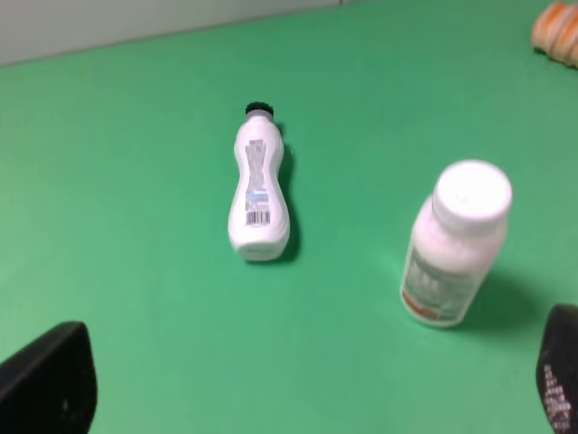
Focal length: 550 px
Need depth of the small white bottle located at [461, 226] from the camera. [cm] 26.4 cm
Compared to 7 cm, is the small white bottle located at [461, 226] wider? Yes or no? no
